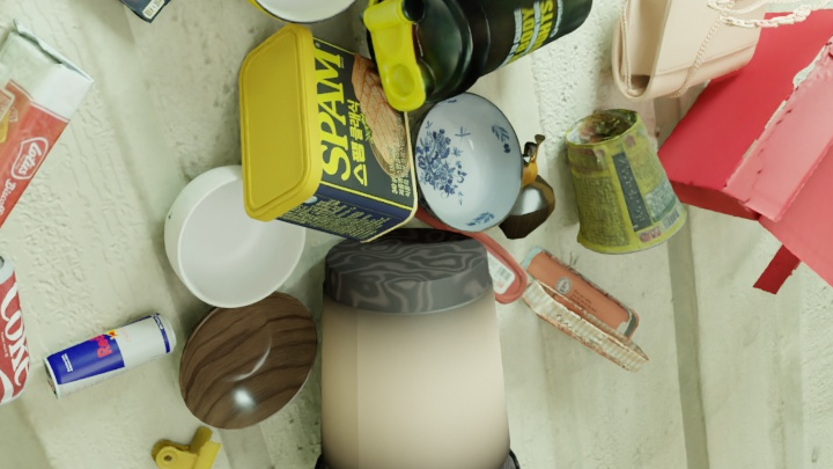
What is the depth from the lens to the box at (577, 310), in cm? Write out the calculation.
Edges: (524, 270), (645, 353)
Real span parallel to the image plane ≈ 14.2 cm
Span in the image = √((645 - 524)² + (353 - 270)²) = 147 px
Focal length ≈ 1060 px
Distance = focal length · real span / span in the image = 1060 · 14.2 / 147 = 102.4 cm
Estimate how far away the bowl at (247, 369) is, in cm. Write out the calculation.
Edges: (180, 357), (316, 356)
Real span parallel to the image plane ≈ 10.8 cm
Span in the image = √((316 - 180)² + (357 - 356)²) = 136 px
Distance = focal length · real span / span in the image = 1060 · 10.8 / 136 = 84.2 cm
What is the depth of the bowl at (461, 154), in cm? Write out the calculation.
Edges: (468, 93), (468, 231)
Real span parallel to the image plane ≈ 11.4 cm
Span in the image = 231 - 93 = 138 px
Distance = focal length · real span / span in the image = 1060 · 11.4 / 138 = 87.6 cm
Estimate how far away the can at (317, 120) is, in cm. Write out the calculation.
Edges: (306, 27), (306, 228)
Real span parallel to the image plane ≈ 14.5 cm
Span in the image = 228 - 27 = 201 px
Distance = focal length · real span / span in the image = 1060 · 14.5 / 201 = 76.5 cm
